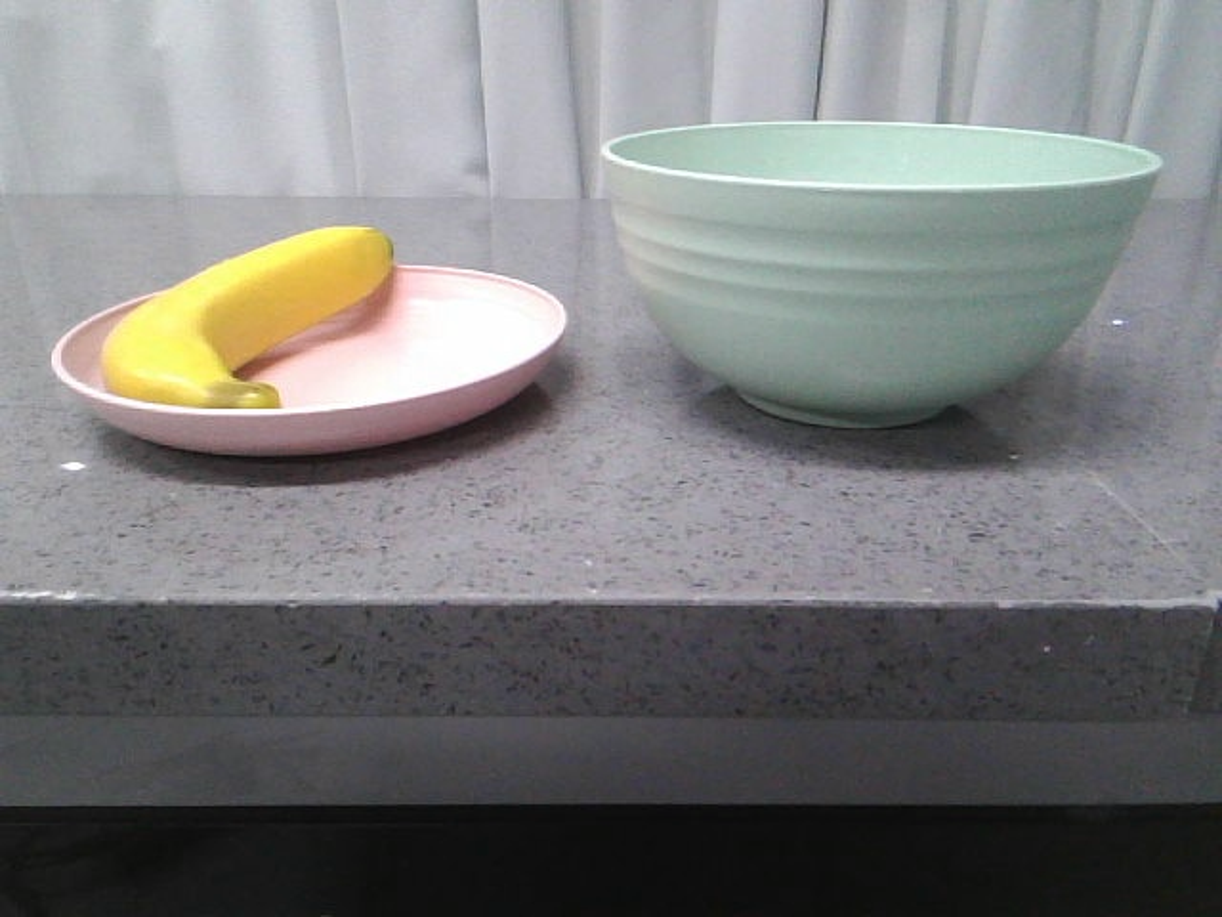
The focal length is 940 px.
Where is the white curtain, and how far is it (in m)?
(98, 96), 0.805 m
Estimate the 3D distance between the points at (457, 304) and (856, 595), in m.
0.279
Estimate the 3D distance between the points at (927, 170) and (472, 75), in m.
0.492
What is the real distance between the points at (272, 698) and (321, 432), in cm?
8.5
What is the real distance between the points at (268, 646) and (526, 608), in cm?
7.2
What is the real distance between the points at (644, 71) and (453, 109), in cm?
16.7
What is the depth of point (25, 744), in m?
0.294
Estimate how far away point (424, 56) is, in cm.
79.1
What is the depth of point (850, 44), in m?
0.783
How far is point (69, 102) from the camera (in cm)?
81.0
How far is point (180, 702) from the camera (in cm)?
26.4
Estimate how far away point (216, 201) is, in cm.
84.9
